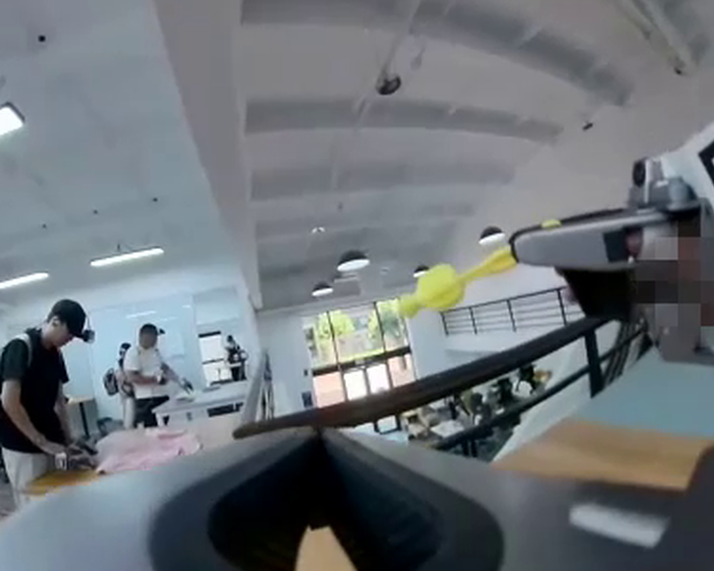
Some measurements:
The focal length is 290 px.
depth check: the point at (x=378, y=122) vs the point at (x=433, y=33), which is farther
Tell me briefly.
The point at (x=378, y=122), by depth.

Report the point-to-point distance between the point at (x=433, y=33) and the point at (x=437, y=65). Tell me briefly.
Estimated: 85 cm.

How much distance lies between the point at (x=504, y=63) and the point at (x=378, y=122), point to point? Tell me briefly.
About 181 cm.

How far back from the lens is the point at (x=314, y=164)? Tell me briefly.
Approximately 424 cm.

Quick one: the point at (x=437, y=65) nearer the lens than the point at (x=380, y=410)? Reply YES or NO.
NO

